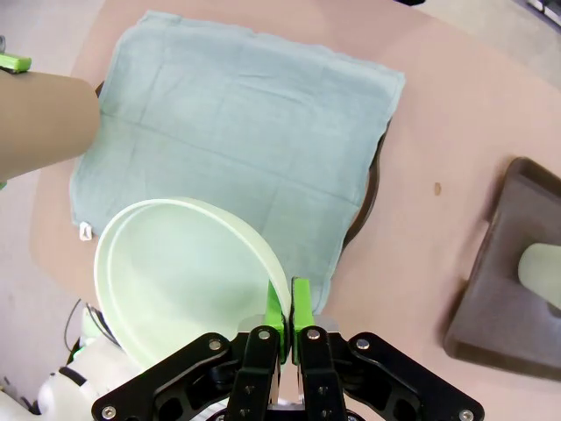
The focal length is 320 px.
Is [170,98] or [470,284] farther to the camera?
[170,98]

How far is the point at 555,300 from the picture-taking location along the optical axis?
270 mm

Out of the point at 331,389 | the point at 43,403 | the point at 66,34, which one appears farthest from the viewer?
the point at 66,34

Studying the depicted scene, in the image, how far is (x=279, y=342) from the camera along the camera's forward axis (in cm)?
10.5

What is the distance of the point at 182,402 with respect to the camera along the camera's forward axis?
8.8 centimetres

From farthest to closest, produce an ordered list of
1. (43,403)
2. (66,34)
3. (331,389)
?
1. (66,34)
2. (43,403)
3. (331,389)

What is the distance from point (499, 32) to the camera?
1102 mm

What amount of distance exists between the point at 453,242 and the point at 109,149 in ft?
1.643

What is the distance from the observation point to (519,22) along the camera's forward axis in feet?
3.536

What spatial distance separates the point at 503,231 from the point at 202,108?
441 millimetres

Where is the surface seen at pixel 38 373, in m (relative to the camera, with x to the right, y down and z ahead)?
(-1.523, 0.964, 1.364)

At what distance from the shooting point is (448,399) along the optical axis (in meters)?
0.074

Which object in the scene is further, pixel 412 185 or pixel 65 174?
pixel 65 174

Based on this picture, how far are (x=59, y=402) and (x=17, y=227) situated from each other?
1.453 metres

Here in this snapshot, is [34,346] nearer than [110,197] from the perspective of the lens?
No

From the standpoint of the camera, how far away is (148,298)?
6.89 inches

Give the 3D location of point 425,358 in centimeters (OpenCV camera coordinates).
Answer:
(20.0, 20.1, 39.2)

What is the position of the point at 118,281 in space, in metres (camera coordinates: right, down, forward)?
(-0.099, 0.039, 0.169)

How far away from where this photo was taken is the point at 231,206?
1.313 ft

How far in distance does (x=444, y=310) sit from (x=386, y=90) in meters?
0.298

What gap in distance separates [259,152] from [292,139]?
44 millimetres

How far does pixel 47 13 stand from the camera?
1.274 metres

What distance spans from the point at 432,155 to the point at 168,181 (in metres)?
0.349
